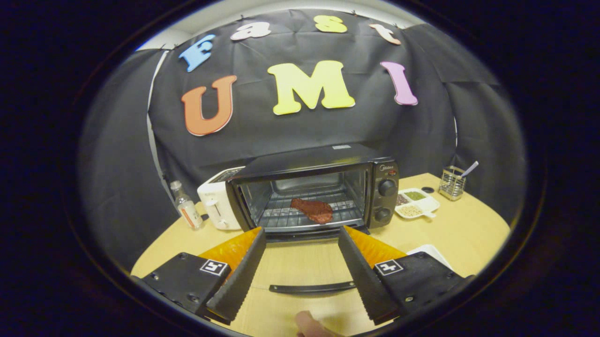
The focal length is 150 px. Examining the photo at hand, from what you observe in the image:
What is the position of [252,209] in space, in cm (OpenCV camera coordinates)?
(-11.6, 10.1, 31.4)

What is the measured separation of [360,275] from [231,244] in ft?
0.344

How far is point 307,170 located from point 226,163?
1.629ft

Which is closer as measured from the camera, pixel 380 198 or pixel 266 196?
pixel 380 198

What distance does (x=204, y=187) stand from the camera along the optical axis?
0.336m

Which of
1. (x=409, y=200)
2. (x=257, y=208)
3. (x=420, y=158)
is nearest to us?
(x=257, y=208)

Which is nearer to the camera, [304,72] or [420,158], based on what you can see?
[304,72]

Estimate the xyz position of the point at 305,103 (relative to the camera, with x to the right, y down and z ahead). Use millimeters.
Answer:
(7, -322, 574)

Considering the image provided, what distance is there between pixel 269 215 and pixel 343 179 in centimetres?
27.4

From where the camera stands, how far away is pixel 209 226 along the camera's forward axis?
389 millimetres

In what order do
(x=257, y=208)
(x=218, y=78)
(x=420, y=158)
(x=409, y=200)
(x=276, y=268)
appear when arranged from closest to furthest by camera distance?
(x=276, y=268) < (x=257, y=208) < (x=409, y=200) < (x=218, y=78) < (x=420, y=158)

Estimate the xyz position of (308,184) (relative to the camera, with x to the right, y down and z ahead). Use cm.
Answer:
(1.3, 5.2, 51.3)

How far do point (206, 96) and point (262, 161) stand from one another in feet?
1.745

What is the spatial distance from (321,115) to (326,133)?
0.287 ft

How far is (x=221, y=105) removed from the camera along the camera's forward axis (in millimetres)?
539

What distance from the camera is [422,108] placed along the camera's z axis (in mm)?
559

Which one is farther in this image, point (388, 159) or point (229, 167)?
point (229, 167)

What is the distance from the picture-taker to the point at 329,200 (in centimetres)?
42.1

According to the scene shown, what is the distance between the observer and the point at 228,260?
7.8cm

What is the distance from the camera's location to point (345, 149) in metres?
0.404

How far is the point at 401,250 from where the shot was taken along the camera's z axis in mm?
230

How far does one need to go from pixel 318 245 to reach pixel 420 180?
0.531m

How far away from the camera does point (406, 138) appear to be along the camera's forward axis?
61.3 centimetres
